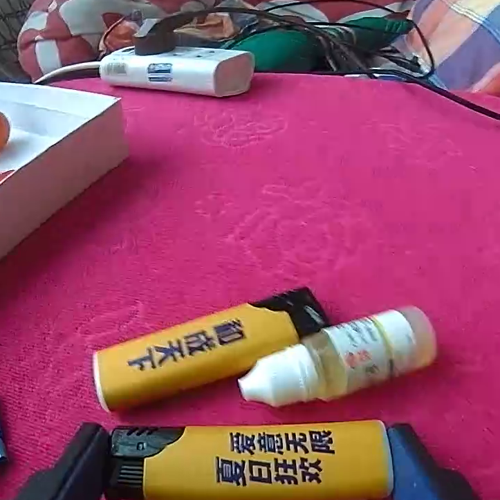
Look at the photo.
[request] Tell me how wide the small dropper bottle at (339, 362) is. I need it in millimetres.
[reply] The width across the small dropper bottle at (339, 362) works out to 22 mm.
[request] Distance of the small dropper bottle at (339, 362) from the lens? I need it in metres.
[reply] From where the picture was taken, the small dropper bottle at (339, 362) is about 0.123 m away.
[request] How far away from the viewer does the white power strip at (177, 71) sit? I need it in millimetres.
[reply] The distance from the camera to the white power strip at (177, 71) is 282 mm.
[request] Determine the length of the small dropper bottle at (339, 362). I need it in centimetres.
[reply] The estimated length of the small dropper bottle at (339, 362) is 6.4 cm.
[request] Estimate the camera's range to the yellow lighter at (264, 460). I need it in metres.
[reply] Seen from the camera, the yellow lighter at (264, 460) lies at a depth of 0.107 m.
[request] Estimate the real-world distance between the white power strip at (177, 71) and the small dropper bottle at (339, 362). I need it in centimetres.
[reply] The 3D distance between the white power strip at (177, 71) and the small dropper bottle at (339, 362) comes to 26.4 cm.
